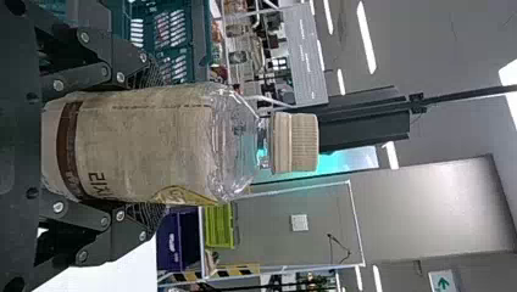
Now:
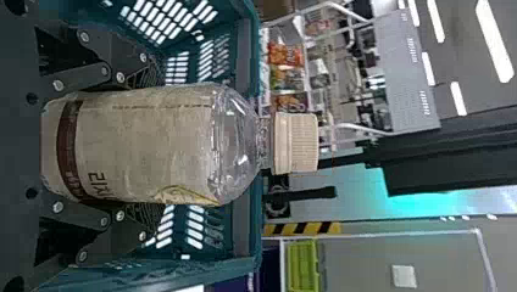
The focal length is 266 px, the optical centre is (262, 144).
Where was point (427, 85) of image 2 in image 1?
[321, 69]
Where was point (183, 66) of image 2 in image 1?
[138, 32]
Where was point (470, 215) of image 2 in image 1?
[344, 172]
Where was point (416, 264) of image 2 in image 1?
[308, 213]
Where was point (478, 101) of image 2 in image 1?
[353, 85]
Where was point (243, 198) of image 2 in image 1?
hidden
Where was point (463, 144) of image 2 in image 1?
[342, 115]
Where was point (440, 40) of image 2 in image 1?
[331, 32]
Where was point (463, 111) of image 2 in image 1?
[343, 91]
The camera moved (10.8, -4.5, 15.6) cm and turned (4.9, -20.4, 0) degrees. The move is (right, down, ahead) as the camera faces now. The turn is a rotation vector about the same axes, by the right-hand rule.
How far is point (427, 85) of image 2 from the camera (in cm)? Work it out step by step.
Match in image 1: (321, 69)
Lens distortion: small
Corrected for the turn = (321, 69) rotated by (-4.9, 20.4, 0) degrees = (431, 83)
Disparity in x = 431 - 427 = 4 px, too small to triangulate
Estimated depth ≈ 127.1 cm
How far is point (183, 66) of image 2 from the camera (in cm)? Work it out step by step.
Match in image 1: (138, 32)
Lens distortion: small
Corrected for the turn = (138, 32) rotated by (-4.9, 20.4, 0) degrees = (243, 67)
Disparity in x = 243 - 183 = 60 px
Pixels from centre = 243 - 262 = -19 px
Depth = (focal length × move right - pixels from centre × move ahead) / disparity = (266 × 10.8 - (-19) × 15.6) / 60 = (2872.8 - (-296.4)) / 60 = 3169.2 / 60 = 52.8 cm
